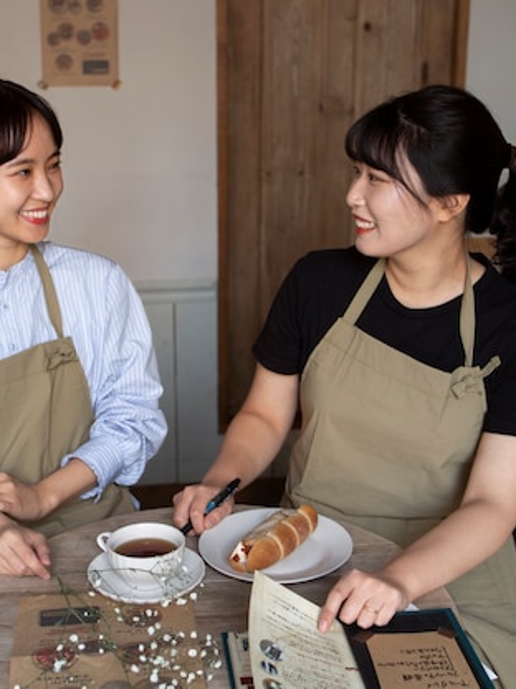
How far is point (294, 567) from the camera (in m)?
1.542
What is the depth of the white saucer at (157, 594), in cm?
143.9
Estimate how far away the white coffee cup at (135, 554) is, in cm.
146.3
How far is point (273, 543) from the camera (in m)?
1.487
